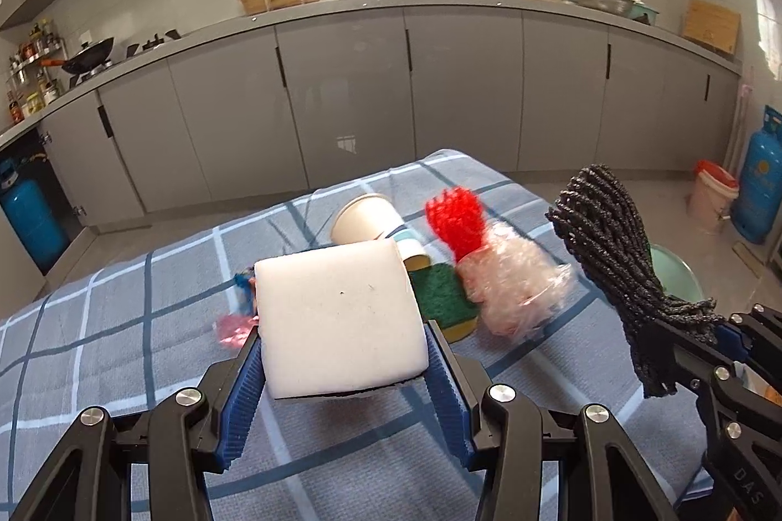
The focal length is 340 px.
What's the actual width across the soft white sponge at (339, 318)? I'd estimate 5.5 centimetres.
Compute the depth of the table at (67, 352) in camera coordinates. Estimated at 29.9 centimetres.
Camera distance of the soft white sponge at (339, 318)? Approximately 11.4 centimetres.
